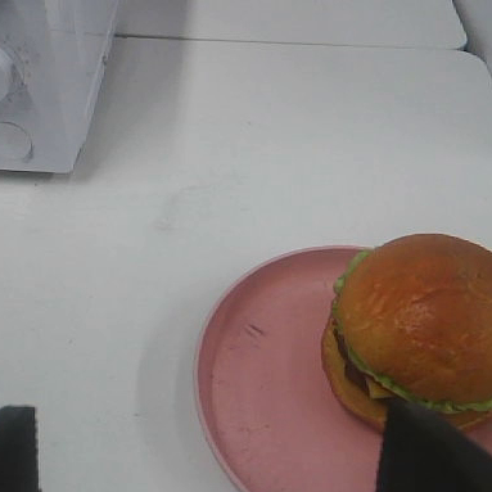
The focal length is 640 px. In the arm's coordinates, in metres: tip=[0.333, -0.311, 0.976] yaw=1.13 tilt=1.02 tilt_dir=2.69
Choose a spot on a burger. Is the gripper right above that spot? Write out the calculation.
Burger: at (434, 321)
Where the gripper would land: below the image
Offset right in the image ≈ 0.119 m
Offset up in the image ≈ 0.129 m
Image right, in the arm's axes = (cos(yaw), sin(yaw)) = (cos(1.13), sin(1.13)) = (0.427, 0.904)
Image up, in the arm's axes = (-sin(yaw), cos(yaw)) = (-0.904, 0.427)
Move = offset right × image right + offset up × image up = 0.119 × (0.427, 0.904) + 0.129 × (-0.904, 0.427) = (-0.066, 0.163) m
New position = tip + move = (0.333, -0.311) + (-0.066, 0.163) = (0.267, -0.148) m
Length of the move = √((-0.066)² + 0.163²) = 0.176 m
Lined up (within 0.02 m)? 0.176 ≥ 0.02, so no
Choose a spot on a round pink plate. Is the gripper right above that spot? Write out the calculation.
Round pink plate: at (269, 425)
Where the gripper would land: below the image
Offset right in the image ≈ 0.047 m
Offset up in the image ≈ 0.118 m
Image right, in the arm's axes = (cos(yaw), sin(yaw)) = (cos(1.13), sin(1.13)) = (0.427, 0.904)
Image up, in the arm's axes = (-sin(yaw), cos(yaw)) = (-0.904, 0.427)
Move = offset right × image right + offset up × image up = 0.047 × (0.427, 0.904) + 0.118 × (-0.904, 0.427) = (-0.087, 0.093) m
New position = tip + move = (0.333, -0.311) + (-0.087, 0.093) = (0.246, -0.218) m
Length of the move = √((-0.087)² + 0.093²) = 0.127 m
Lined up (within 0.02 m)? 0.127 ≥ 0.02, so no
